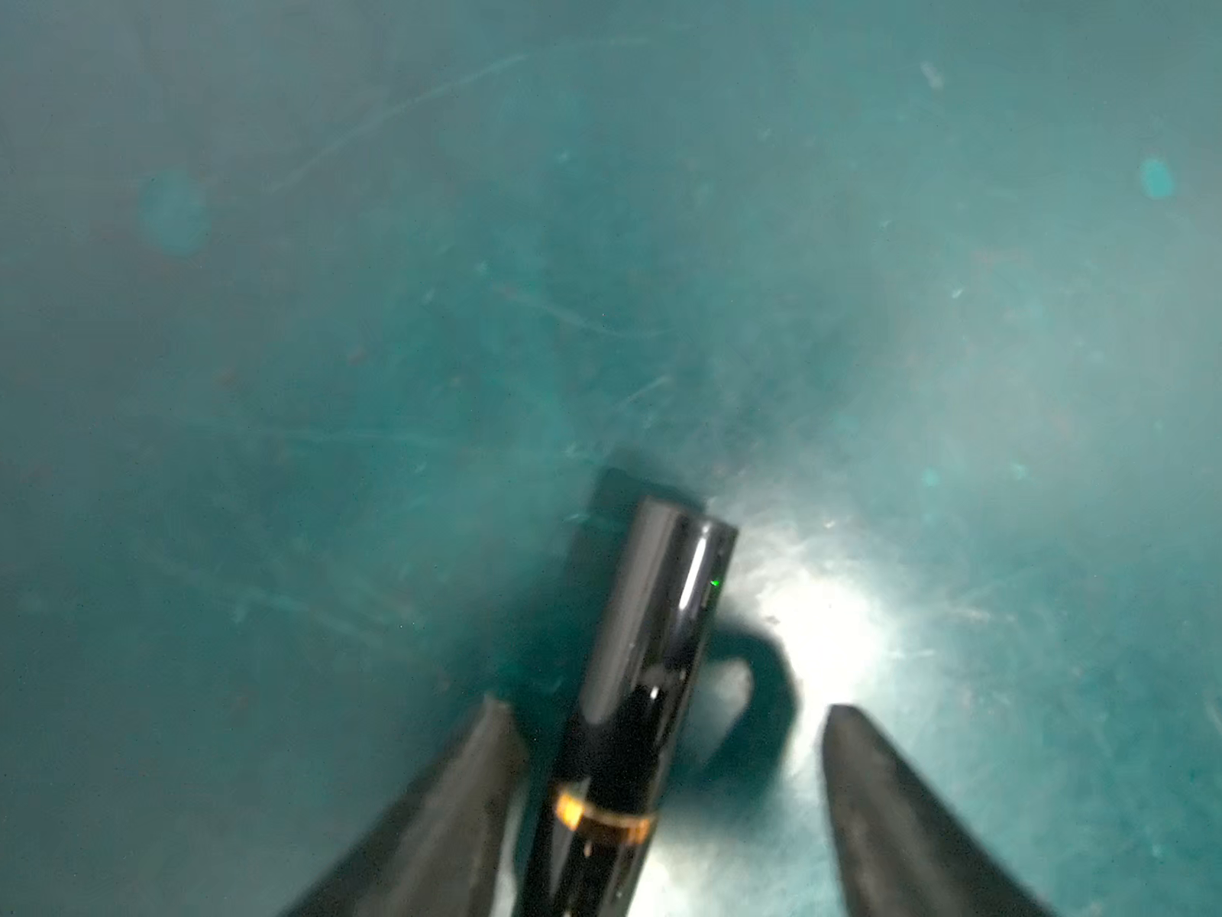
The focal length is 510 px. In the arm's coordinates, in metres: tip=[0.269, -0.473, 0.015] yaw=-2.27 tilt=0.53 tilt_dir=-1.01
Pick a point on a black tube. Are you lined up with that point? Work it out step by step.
Black tube: pixel (596, 816)
Spot straight below the gripper: (667, 734)
Gap right in the picture: about -0.014 m
Gap up in the picture: about -0.009 m
Picture right, in the arm's axes = (cos(yaw), sin(yaw)) = (cos(-2.27), sin(-2.27)) = (-0.644, -0.765)
Picture up, in the arm's axes = (-sin(yaw), cos(yaw)) = (0.765, -0.644)
Move = gap right * picture right + gap up * picture up = -0.014 * (-0.644, -0.765) + (-0.009) * (0.765, -0.644) = (0.002, 0.017) m
Target = tip + move = (0.269, -0.473) + (0.002, 0.017) = (0.271, -0.456) m
Length of the move = sqrt(0.002^2 + 0.017^2) = 0.017 m
Lined up (within 0.02 m)? 0.017 < 0.02, so yes
